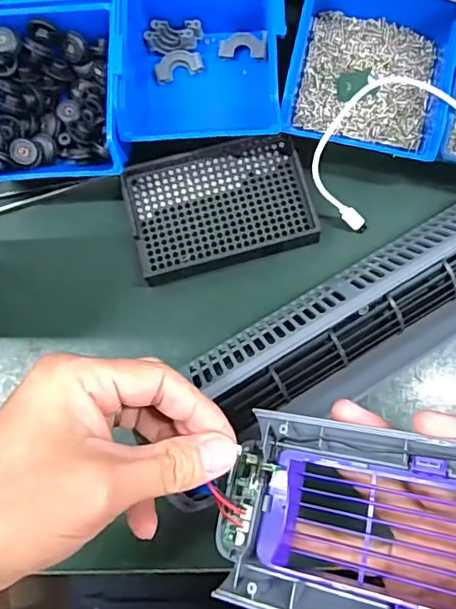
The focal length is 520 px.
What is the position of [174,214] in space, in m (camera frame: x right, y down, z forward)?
(-0.040, -0.069, 0.398)

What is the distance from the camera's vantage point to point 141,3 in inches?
16.23

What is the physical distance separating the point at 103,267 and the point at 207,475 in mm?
222

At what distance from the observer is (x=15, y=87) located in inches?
16.53

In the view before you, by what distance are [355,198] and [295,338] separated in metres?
0.156

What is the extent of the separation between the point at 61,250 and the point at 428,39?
335 mm

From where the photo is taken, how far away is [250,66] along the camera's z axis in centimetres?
42.7

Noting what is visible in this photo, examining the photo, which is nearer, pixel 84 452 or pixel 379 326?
pixel 84 452

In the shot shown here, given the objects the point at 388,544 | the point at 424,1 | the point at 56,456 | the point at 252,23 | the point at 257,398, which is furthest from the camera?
the point at 252,23

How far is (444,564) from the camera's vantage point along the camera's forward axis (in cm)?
24.1

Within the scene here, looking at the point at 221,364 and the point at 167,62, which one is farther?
the point at 167,62

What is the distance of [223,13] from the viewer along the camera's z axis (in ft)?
1.396

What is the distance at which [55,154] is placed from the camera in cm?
41.9

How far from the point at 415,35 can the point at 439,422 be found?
0.324 metres

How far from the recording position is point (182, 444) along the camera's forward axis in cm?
24.3

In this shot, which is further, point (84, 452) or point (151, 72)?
point (151, 72)

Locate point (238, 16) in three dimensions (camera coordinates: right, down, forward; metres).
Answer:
(0.010, -0.239, 0.427)

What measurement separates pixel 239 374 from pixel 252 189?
0.159 m

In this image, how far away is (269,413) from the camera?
266mm

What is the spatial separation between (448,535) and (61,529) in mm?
173

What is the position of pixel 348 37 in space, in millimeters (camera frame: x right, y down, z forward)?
(96, -212, 401)

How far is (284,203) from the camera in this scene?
39.2 cm

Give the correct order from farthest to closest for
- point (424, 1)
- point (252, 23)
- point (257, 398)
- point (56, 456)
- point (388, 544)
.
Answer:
1. point (252, 23)
2. point (424, 1)
3. point (257, 398)
4. point (388, 544)
5. point (56, 456)
